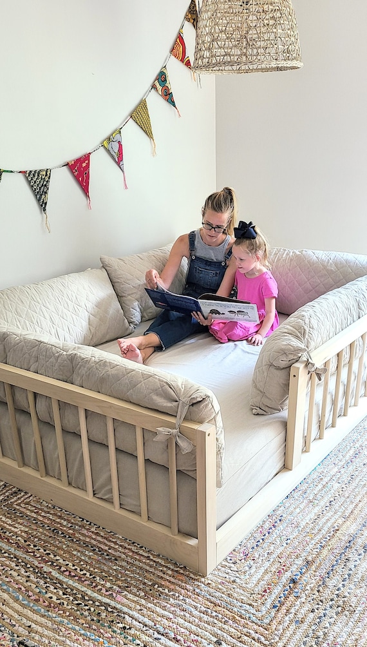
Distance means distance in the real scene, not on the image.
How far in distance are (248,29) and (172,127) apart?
102cm

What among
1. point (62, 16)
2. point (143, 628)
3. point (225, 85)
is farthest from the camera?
point (225, 85)

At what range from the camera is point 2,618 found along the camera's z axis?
4.71ft

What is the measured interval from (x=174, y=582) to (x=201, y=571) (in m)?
0.08

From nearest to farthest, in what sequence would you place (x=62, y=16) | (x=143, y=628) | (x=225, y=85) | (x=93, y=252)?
(x=143, y=628) → (x=62, y=16) → (x=93, y=252) → (x=225, y=85)

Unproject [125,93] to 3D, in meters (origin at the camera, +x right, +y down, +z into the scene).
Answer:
(-0.27, -1.08, 2.63)

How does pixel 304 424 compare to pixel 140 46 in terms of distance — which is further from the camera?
pixel 140 46

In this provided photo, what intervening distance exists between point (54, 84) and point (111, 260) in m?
0.77

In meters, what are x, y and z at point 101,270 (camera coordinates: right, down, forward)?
(-0.37, -0.24, 2.52)

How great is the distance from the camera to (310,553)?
1641mm

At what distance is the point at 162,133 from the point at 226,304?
1245mm

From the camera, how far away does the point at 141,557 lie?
5.32 feet

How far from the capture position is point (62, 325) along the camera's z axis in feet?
7.25

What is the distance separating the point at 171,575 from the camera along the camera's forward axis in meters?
1.55

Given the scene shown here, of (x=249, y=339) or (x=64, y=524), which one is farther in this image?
(x=249, y=339)

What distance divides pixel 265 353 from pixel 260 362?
1.5 inches

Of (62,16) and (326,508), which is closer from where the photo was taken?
(326,508)

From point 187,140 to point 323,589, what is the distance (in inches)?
93.4

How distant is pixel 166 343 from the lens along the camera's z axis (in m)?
2.37

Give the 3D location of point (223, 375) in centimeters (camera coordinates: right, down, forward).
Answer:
(15, 20, 212)

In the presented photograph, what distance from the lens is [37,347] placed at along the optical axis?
1.73m

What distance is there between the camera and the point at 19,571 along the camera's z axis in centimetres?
159

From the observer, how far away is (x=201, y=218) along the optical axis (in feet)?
10.9
